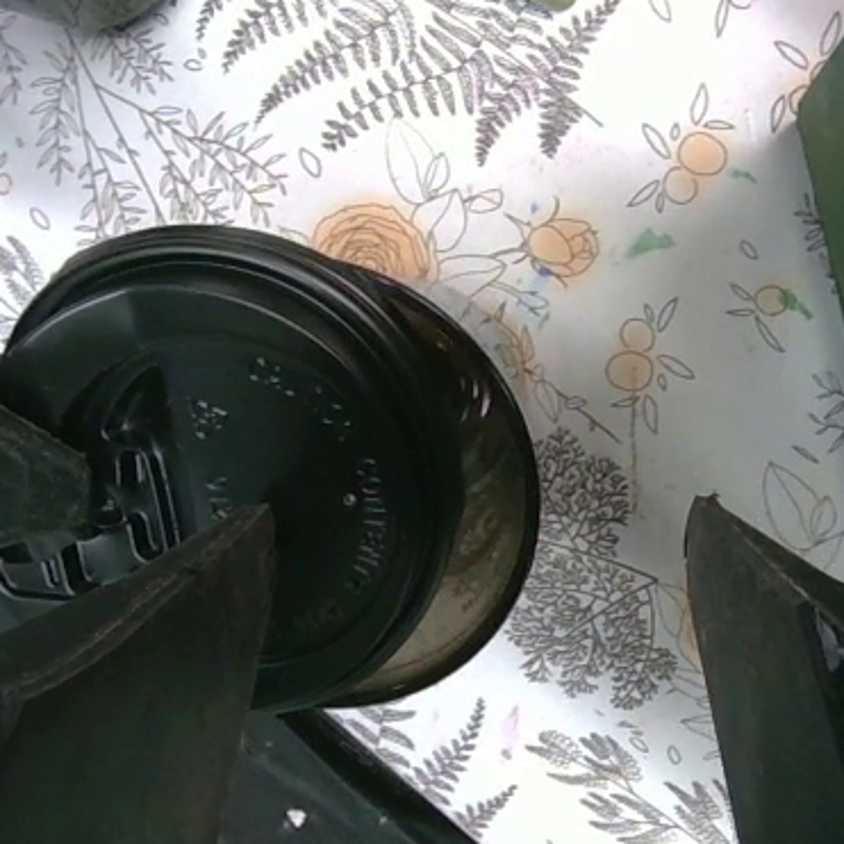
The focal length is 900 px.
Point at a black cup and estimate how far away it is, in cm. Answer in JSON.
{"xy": [221, 367], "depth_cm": 14.4}
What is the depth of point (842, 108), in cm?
18.5
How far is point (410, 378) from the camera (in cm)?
14.6
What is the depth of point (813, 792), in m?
0.094
